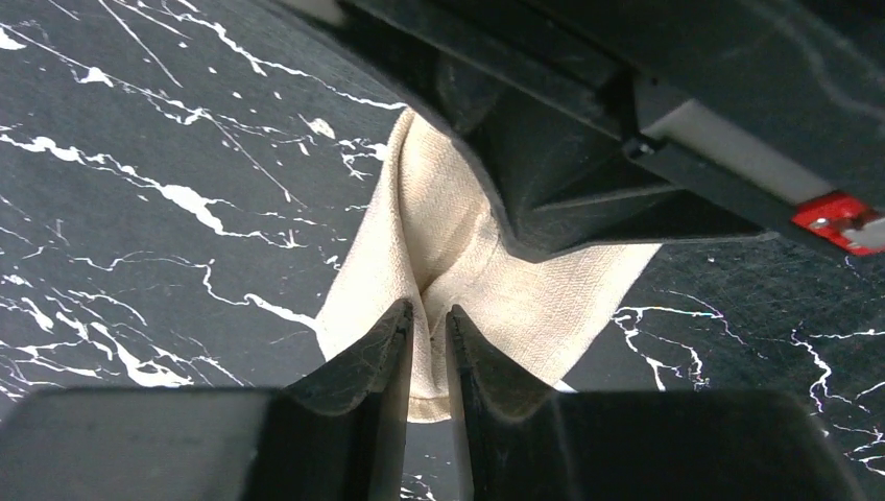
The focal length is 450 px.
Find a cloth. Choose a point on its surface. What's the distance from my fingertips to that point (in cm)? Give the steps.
Where the fingertips would meet: at (427, 308), depth ≈ 14.9 cm
Cloth: at (428, 256), depth ≈ 15.5 cm
Forward = object depth − fingertip depth = 15.5 − 14.9 = 0.6 cm
Right of the fingertips ≈ 0.0 cm
Down from the fingertips ≈ -1.7 cm
Total distance = √(forward² + right² + down²) = √(0.6² + 0.0² + (-1.7)²) = 1.8 cm
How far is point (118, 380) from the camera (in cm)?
25.8
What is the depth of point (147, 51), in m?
0.149
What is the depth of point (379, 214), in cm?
14.6
